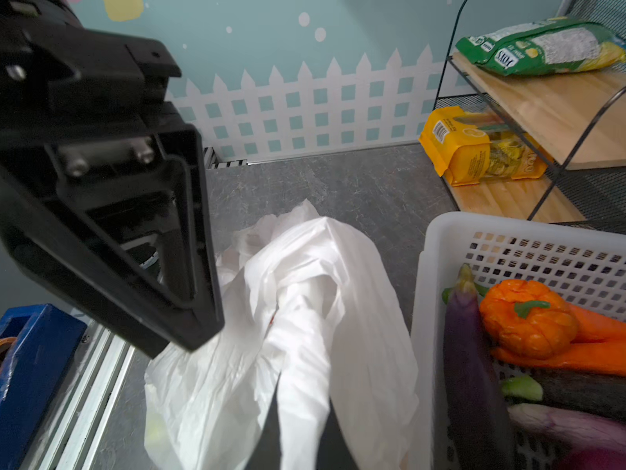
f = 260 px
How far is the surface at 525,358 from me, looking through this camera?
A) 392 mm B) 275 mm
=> B
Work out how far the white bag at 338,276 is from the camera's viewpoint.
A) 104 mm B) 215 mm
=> A
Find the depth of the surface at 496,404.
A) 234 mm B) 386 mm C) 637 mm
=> A
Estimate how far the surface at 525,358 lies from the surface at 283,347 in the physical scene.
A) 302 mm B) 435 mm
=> A
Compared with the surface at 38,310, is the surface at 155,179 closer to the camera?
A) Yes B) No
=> A
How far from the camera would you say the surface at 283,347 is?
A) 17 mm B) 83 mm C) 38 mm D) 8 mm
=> B
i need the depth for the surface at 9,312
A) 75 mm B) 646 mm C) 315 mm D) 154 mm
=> C
